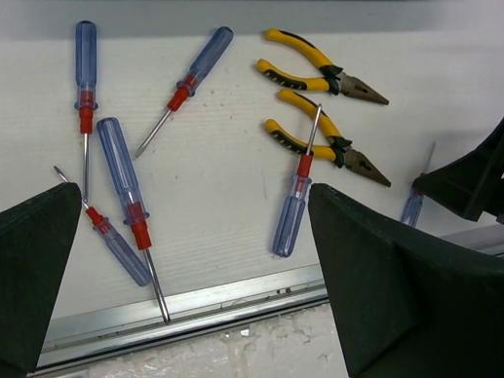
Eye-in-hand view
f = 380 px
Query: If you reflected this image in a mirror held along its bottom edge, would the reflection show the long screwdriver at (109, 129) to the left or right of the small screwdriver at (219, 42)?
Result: Left.
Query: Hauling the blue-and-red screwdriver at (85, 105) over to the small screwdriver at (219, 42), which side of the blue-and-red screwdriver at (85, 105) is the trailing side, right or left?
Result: Left.
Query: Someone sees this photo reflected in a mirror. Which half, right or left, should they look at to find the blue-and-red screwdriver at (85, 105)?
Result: Right.
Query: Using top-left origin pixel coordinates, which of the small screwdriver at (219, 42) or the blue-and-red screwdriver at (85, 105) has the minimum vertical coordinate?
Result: The small screwdriver.
